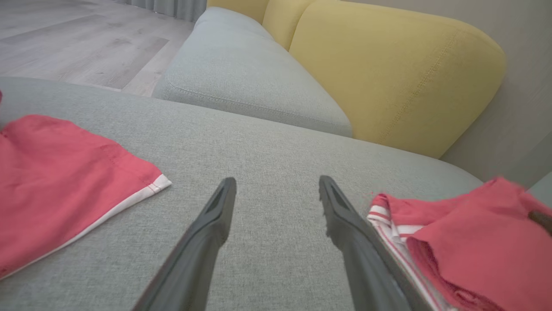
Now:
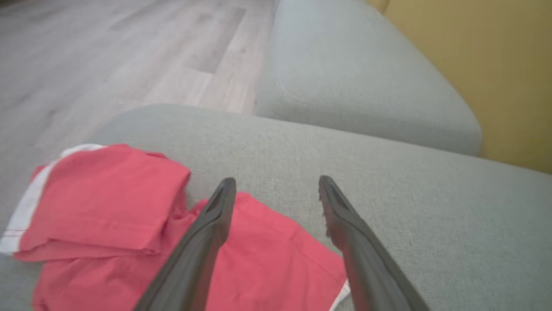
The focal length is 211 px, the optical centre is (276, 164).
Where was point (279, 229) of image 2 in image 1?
[91, 143]
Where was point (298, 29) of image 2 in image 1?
[198, 43]
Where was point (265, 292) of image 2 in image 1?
[49, 183]
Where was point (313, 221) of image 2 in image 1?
[143, 149]
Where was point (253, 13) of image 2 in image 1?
[174, 44]
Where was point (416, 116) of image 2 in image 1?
[292, 108]
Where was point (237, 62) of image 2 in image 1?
[151, 81]
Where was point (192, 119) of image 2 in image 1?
[45, 83]
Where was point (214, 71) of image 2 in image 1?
[122, 87]
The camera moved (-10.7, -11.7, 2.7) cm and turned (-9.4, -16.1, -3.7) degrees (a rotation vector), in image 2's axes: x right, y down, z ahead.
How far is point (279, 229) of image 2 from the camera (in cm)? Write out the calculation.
Match in image 1: (91, 143)
Lens distortion: too large to triangulate
Depth by eye ≈ 18.5 cm
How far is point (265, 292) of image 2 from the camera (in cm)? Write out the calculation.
Match in image 1: (49, 183)
Lens distortion: too large to triangulate
Depth by eye ≈ 15.3 cm
